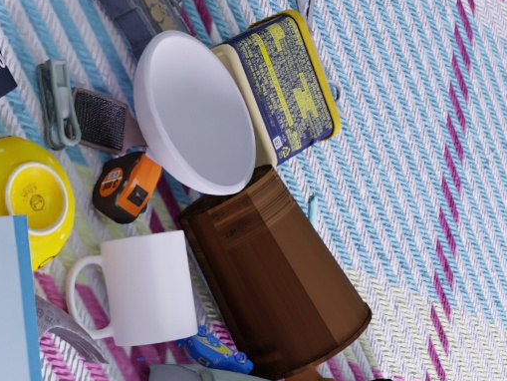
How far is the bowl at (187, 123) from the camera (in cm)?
79.5
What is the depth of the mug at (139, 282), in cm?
79.3
